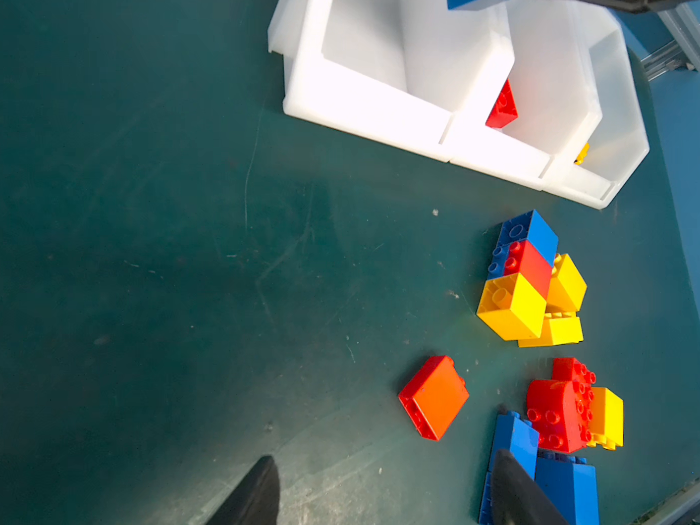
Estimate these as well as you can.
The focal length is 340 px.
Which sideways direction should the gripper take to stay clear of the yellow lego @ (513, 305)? left
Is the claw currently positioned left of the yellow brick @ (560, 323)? yes
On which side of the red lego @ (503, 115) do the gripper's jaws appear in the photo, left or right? left
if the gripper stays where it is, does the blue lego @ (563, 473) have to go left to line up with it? yes
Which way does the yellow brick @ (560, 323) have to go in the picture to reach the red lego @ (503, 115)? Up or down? up
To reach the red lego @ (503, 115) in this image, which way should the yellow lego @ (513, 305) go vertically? up
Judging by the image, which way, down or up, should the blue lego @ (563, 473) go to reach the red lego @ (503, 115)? up
